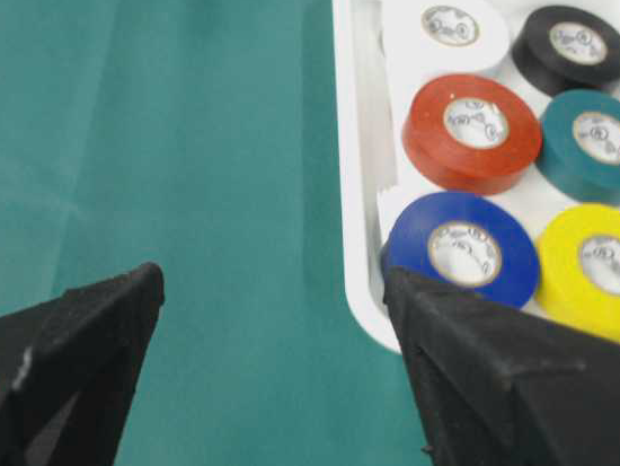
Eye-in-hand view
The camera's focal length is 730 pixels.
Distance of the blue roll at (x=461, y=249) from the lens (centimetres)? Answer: Approximately 36.9 centimeters.
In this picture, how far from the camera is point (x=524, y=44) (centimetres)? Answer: Approximately 46.0 centimeters.
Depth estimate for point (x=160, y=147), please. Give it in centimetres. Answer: Approximately 39.1 centimeters.
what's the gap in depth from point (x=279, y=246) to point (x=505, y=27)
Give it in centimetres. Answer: Approximately 9.1 centimeters.
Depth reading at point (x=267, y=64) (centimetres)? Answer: Approximately 43.8 centimeters.
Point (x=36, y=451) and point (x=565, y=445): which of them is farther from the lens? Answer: Point (x=36, y=451).
